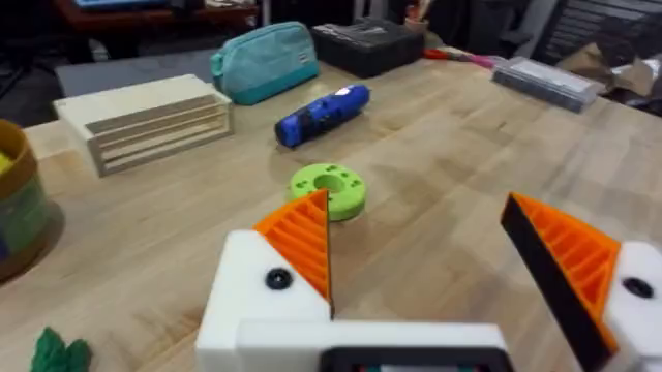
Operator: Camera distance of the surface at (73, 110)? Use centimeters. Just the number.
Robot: 45
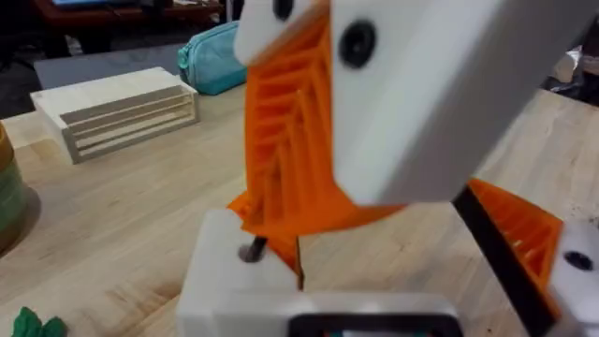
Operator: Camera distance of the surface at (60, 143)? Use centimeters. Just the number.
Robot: 43
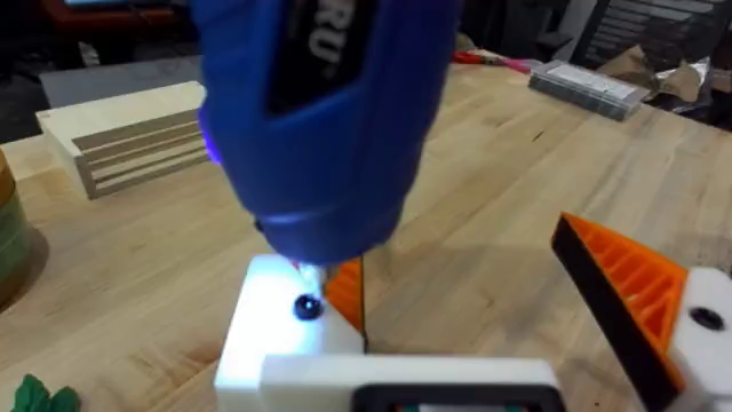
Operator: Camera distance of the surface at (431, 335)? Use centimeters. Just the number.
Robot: 34
